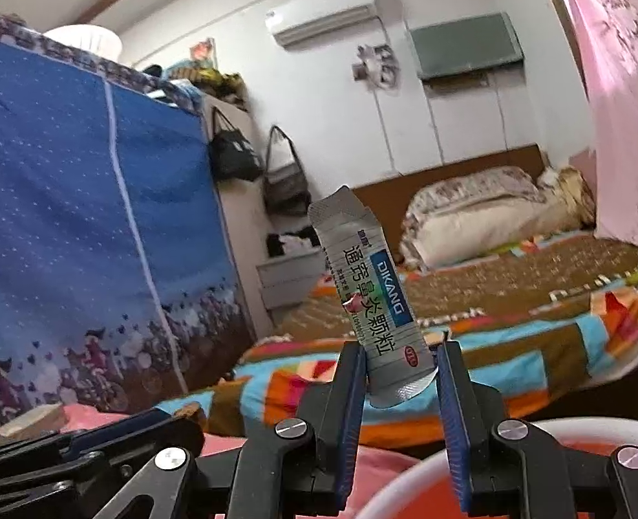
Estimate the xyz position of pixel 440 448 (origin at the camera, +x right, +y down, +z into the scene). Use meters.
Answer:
(0.178, 0.298, 0.550)

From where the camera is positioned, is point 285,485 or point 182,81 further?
point 182,81

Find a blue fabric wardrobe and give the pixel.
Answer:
[50,232]

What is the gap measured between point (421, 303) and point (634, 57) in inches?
46.60

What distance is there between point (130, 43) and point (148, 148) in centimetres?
251.8

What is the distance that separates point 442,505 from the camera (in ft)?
0.919

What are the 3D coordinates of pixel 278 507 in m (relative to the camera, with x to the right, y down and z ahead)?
(-0.009, 0.043, 0.061)

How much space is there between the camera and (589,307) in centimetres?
68.7

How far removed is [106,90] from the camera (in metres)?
1.341

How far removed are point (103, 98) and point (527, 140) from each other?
2.442 meters

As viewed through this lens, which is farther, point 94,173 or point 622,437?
point 94,173

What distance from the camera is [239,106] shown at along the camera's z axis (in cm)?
274.9

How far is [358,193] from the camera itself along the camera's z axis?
2.575 metres

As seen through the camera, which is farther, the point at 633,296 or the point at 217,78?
the point at 217,78

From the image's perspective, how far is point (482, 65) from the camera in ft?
7.325

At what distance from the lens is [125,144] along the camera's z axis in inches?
55.80

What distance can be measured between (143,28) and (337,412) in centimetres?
411.7

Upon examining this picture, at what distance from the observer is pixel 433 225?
195.8cm
